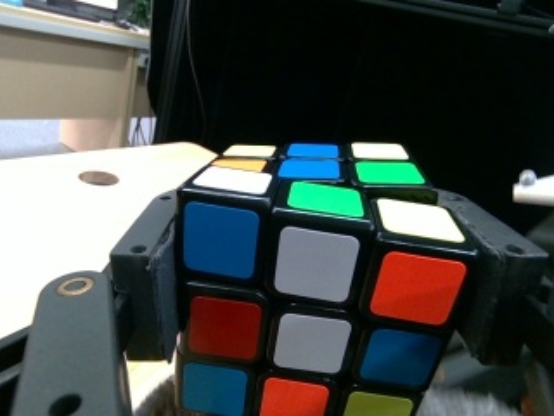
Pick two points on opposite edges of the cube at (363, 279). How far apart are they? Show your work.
Actual span ≈ 6.2 cm
Endpoints: (179, 279), (466, 279)
Apparent span = 466 - 179 = 287 px
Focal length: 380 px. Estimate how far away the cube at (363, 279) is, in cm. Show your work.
Depth = focal length · actual span / apparent span = 380 · 6.2 / 287 = 8.2 cm
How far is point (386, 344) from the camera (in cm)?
8.4
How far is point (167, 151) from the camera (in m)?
0.634
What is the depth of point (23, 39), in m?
1.378
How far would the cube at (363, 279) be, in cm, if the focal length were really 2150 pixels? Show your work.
Depth = focal length · actual span / apparent span = 2150 · 6.2 / 287 = 46.4 cm
